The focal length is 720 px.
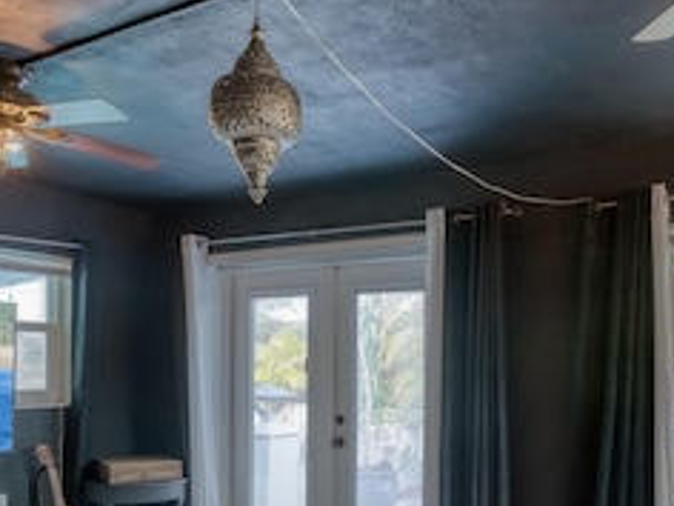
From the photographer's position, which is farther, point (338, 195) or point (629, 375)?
point (338, 195)

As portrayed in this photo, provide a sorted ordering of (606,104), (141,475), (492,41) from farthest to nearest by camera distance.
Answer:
(141,475)
(606,104)
(492,41)

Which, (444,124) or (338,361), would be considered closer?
(444,124)

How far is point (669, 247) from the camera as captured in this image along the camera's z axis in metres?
3.23

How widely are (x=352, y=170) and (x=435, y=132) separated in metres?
0.81

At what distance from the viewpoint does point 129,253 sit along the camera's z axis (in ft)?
17.3

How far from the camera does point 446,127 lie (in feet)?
11.2

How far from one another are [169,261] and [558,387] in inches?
117

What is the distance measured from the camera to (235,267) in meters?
5.11

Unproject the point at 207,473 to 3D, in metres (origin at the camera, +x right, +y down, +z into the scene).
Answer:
(-0.83, 1.48, 4.77)

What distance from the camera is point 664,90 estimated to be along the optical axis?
2840 mm

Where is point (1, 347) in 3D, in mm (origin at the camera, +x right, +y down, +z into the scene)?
(-1755, 546, 4123)

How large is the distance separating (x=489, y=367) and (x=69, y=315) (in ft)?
8.97

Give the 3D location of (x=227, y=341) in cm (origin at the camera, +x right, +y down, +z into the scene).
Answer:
(-73, 66, 518)

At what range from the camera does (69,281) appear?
192 inches

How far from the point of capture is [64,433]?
4.73 meters

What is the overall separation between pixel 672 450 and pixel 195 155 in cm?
281

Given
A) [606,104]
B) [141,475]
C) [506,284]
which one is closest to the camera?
[606,104]

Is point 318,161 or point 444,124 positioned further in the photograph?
point 318,161

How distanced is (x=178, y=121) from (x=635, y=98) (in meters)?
1.99

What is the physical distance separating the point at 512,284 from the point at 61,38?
2.29 m

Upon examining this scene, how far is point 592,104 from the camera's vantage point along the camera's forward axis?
9.98 feet

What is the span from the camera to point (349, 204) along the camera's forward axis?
454cm
